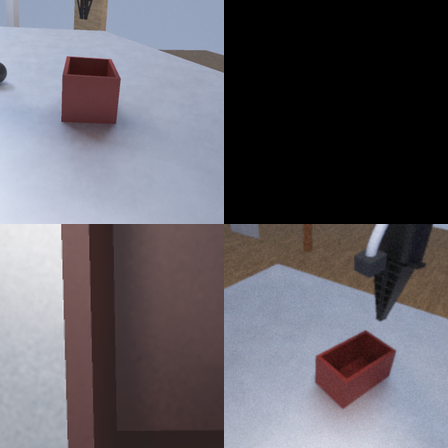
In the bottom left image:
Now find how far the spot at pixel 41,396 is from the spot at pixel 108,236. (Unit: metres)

0.064 m

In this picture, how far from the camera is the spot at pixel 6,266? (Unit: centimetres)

24.6 cm

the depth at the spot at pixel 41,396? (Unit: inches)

10.0 in

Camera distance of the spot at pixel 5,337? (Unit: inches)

9.9 in

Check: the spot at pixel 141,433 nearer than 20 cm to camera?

no

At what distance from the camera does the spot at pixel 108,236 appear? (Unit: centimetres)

22.1 cm

